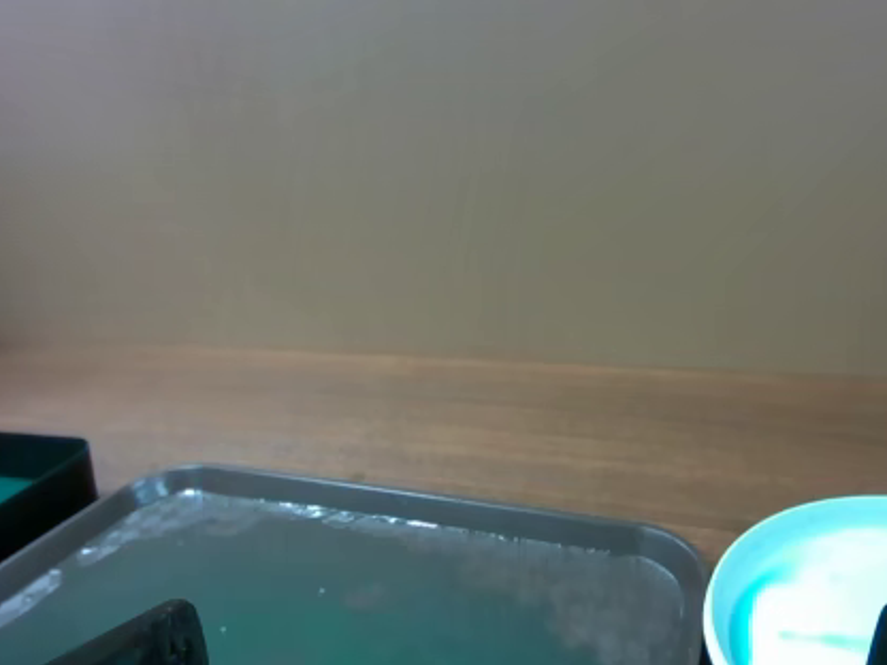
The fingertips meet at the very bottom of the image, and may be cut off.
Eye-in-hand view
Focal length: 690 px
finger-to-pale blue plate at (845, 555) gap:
0.320 m
